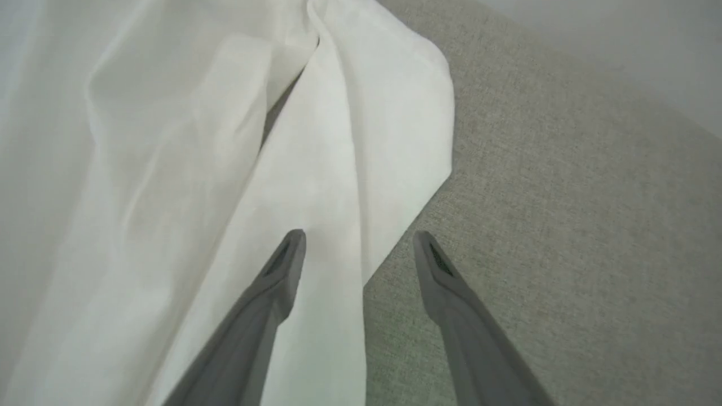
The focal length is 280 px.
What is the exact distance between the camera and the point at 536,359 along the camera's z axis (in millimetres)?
110

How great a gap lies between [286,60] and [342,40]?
0.033 m

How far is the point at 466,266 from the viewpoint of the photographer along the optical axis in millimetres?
118

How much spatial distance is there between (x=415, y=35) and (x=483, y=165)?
0.281ft

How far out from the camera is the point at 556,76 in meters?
0.156

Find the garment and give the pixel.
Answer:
[197,169]

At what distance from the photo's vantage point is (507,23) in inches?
6.58

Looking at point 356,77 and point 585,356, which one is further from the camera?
point 356,77

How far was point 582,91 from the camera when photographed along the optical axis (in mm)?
154

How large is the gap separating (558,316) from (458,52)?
144 mm

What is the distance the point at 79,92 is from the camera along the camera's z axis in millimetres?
132

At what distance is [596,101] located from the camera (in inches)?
5.99

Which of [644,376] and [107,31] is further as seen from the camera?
[107,31]

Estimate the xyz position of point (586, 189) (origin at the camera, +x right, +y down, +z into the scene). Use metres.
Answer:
(0.110, -0.017, 0.134)

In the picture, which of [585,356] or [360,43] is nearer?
[585,356]

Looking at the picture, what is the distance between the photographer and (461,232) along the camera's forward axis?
0.402 feet

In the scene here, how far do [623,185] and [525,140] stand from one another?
54 millimetres

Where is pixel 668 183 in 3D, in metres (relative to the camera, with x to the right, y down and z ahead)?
(0.160, -0.022, 0.139)
